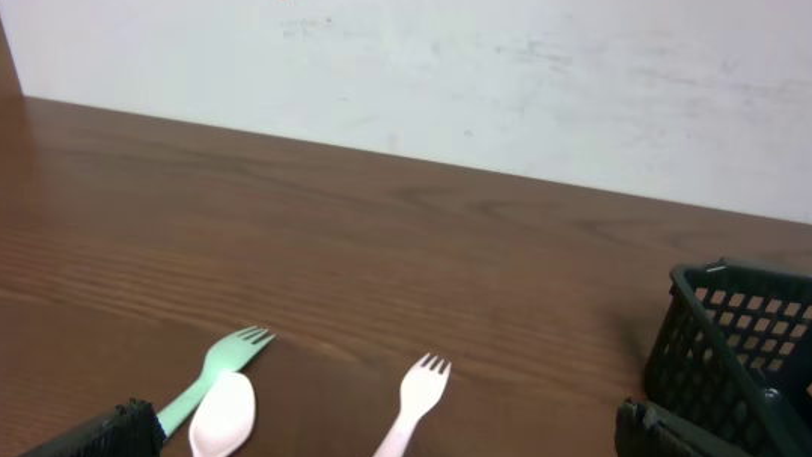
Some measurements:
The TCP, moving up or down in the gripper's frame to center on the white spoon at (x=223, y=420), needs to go 12.8 cm down.
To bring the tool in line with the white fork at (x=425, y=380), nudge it right.
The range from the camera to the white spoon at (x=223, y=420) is 26.8 cm.
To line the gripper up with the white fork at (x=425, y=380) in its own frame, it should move 2.7 cm right and 13.5 cm down.
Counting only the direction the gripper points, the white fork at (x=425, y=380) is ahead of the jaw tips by 17.1 cm.
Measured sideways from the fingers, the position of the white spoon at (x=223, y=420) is 8.8 cm left.
